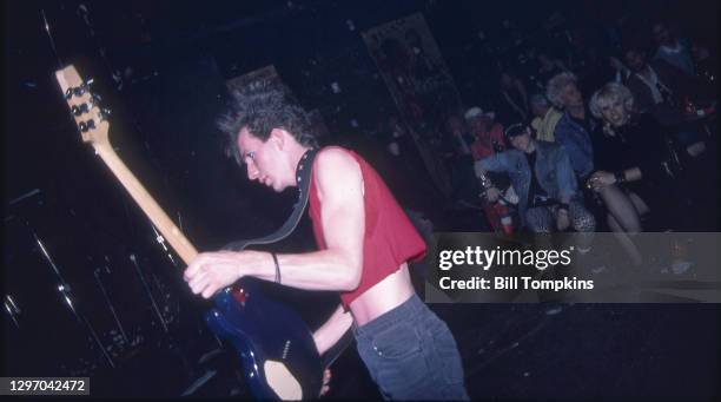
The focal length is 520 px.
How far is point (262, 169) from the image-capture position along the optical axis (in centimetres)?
219

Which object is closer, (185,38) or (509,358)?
(509,358)

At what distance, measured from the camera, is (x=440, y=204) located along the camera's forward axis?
7020 mm

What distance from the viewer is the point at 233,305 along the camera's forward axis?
211 cm

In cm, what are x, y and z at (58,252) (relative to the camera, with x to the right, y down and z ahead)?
(-275, 47, 471)

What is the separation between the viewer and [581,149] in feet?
15.6

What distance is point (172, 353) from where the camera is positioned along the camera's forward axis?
5.08m

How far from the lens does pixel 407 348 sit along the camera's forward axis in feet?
5.99

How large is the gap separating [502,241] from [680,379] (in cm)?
253

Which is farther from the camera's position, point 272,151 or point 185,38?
point 185,38

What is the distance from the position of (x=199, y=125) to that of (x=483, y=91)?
4.30 meters

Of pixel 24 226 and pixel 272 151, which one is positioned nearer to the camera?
pixel 272 151

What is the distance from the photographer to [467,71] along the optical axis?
7.68 m

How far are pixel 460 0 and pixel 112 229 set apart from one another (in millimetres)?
5730

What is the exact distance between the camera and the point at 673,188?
4496 millimetres

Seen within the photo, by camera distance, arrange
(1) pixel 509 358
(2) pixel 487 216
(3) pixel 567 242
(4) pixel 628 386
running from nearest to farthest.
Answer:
(4) pixel 628 386 < (1) pixel 509 358 < (3) pixel 567 242 < (2) pixel 487 216

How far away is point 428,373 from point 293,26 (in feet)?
19.1

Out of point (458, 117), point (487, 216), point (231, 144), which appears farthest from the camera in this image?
point (458, 117)

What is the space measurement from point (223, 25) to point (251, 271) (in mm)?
5112

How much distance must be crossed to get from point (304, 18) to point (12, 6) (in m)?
3.30

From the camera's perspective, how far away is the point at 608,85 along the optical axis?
456cm

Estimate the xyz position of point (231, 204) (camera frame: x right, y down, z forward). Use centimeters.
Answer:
(-137, 4, 552)

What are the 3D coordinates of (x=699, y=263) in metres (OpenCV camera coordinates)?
(2.89, 0.53, 4.42)
